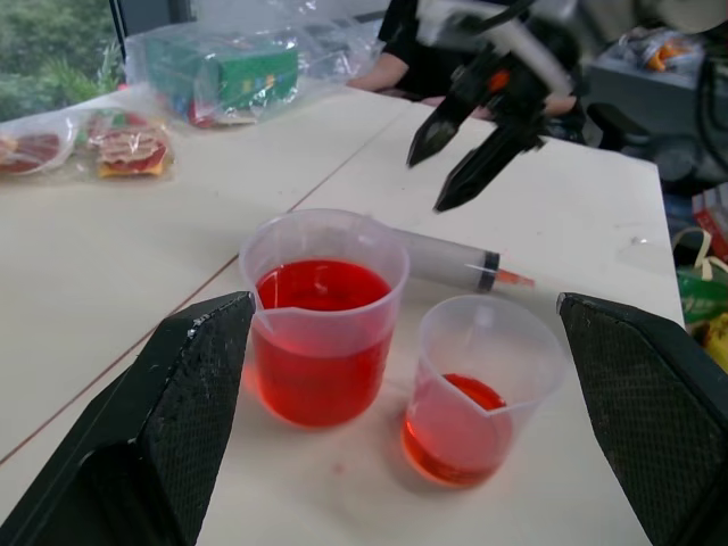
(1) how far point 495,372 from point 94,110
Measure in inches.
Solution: 20.2 in
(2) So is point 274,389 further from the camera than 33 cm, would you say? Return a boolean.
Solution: False
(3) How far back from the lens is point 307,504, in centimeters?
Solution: 24.1 cm
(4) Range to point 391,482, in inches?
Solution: 10.1 in
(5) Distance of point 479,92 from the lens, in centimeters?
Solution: 28.7 cm
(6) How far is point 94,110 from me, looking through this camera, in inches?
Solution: 19.8 in
